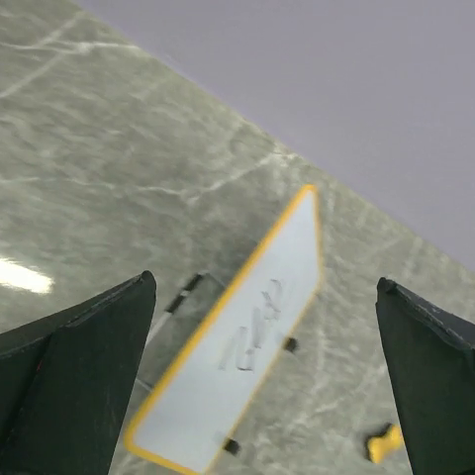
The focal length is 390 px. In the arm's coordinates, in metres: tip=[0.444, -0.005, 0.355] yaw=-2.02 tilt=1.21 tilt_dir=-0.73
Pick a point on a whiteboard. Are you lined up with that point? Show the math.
Whiteboard: pixel (180, 429)
Going straight down, the gripper lands at: (89, 312)
Error right in the picture ≈ 0.069 m
Error up in the picture ≈ -0.106 m
Picture right, in the arm's axes = (cos(yaw), sin(yaw)) = (cos(-2.02), sin(-2.02)) = (-0.434, -0.901)
Picture up, in the arm's axes = (-sin(yaw), cos(yaw)) = (0.901, -0.434)
Move = error right × picture right + error up × picture up = 0.069 × (-0.434, -0.901) + (-0.106) × (0.901, -0.434) = (-0.125, -0.016) m
Target = tip + move = (0.444, -0.005) + (-0.125, -0.016) = (0.319, -0.021) m
Distance to move = √((-0.125)² + (-0.016)²) = 0.126 m
Lined up (within 0.02 m)? 0.126 ≥ 0.02, so no
